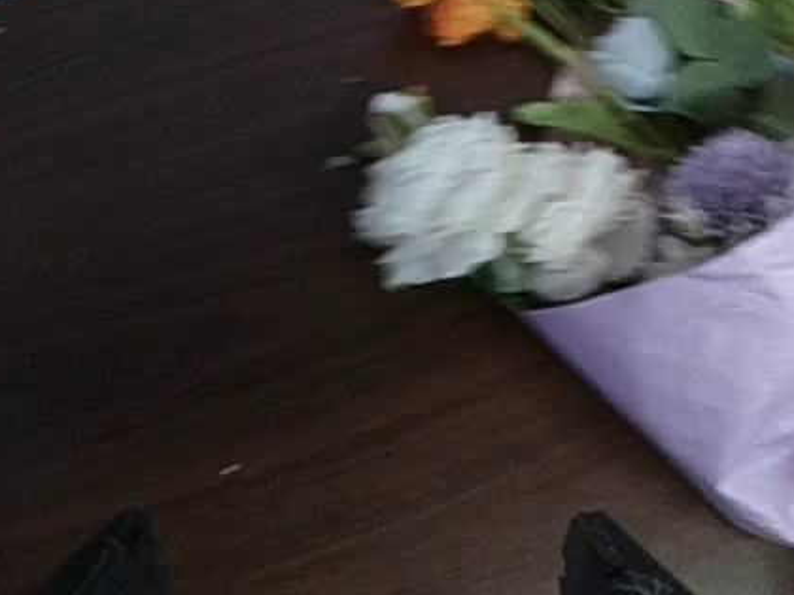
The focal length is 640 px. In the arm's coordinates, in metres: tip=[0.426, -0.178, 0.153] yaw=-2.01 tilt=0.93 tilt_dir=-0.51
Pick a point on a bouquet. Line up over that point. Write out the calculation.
Bouquet: at (687, 216)
Spot straight below the gripper: (328, 543)
Offset right in the picture ≈ 0.126 m
Offset up in the picture ≈ 0.106 m
Picture right, in the arm's axes = (cos(yaw), sin(yaw)) = (cos(-2.01), sin(-2.01)) = (-0.425, -0.905)
Picture up, in the arm's axes = (-sin(yaw), cos(yaw)) = (0.905, -0.425)
Move = offset right · picture right + offset up · picture up = 0.126 · (-0.425, -0.905) + 0.106 · (0.905, -0.425) = (0.042, -0.159) m
Target = tip + move = (0.426, -0.178) + (0.042, -0.159) = (0.468, -0.337) m
Distance to move = √(0.042² + (-0.159)²) = 0.164 m
Lined up to begin with (within 0.02 m)? 0.164 ≥ 0.02, so no
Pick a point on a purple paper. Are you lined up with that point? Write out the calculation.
Purple paper: at (749, 357)
Spot straight below the gripper: (328, 543)
Offset right in the picture ≈ 0.133 m
Offset up in the picture ≈ 0.048 m
Picture right, in the arm's axes = (cos(yaw), sin(yaw)) = (cos(-2.01), sin(-2.01)) = (-0.425, -0.905)
Picture up, in the arm's axes = (-sin(yaw), cos(yaw)) = (0.905, -0.425)
Move = offset right · picture right + offset up · picture up = 0.133 · (-0.425, -0.905) + 0.048 · (0.905, -0.425) = (-0.013, -0.141) m
Target = tip + move = (0.426, -0.178) + (-0.013, -0.141) = (0.413, -0.319) m
Distance to move = √((-0.013)² + (-0.141)²) = 0.142 m
Lined up (within 0.02 m)? 0.142 ≥ 0.02, so no
